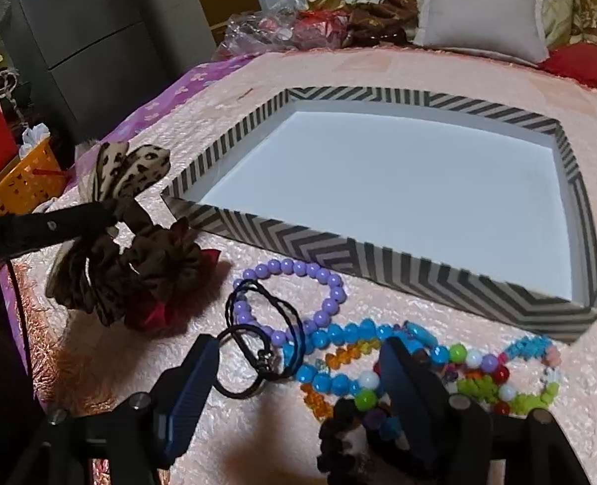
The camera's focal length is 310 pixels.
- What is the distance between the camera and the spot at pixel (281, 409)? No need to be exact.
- Around 14 cm.
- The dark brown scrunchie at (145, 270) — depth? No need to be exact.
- Around 16 cm.
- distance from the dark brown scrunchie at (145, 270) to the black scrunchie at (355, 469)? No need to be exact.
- Around 16 cm.
